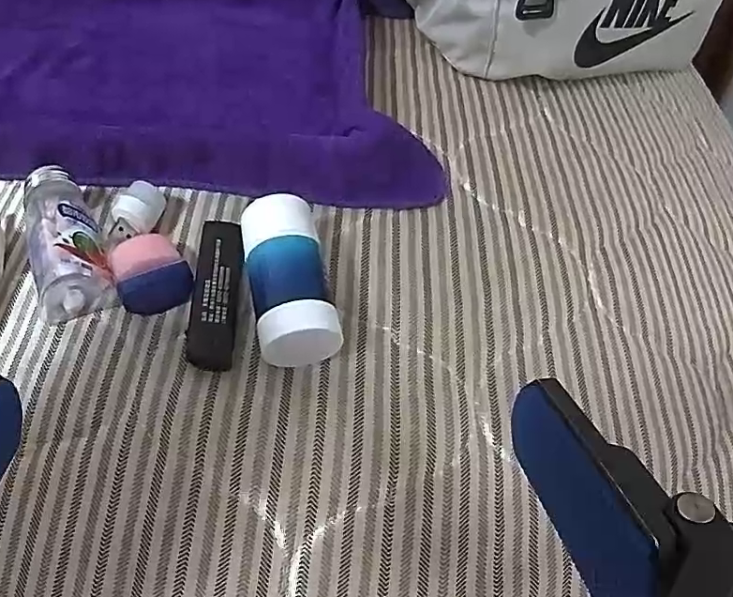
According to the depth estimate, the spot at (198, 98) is 33.8 centimetres from the camera.
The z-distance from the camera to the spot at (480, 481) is 24.1 centimetres.
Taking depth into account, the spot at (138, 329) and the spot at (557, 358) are 20.4 centimetres apart.
